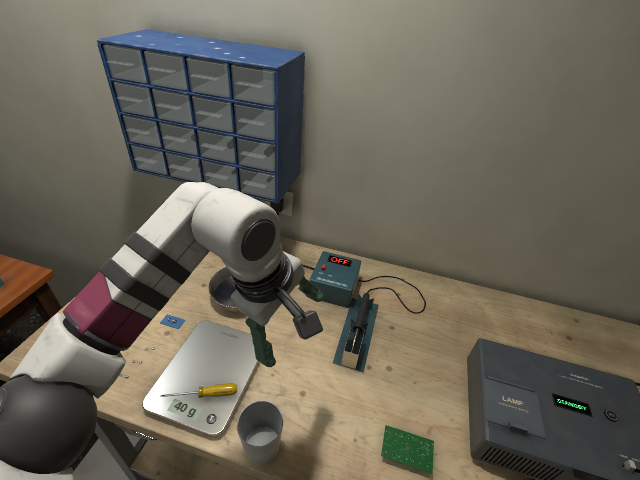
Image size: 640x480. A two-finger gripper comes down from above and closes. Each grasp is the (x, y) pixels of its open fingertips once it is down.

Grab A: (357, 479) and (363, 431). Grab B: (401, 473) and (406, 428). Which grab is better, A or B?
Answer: B

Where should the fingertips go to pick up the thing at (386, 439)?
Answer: [[405, 474], [409, 430]]

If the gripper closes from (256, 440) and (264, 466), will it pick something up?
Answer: Yes

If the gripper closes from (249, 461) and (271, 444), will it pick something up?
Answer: No

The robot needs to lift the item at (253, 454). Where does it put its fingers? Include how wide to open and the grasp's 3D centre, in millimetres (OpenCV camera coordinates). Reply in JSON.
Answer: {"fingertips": [[237, 458], [286, 442]], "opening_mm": 81, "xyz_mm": [-95, 346, 583]}

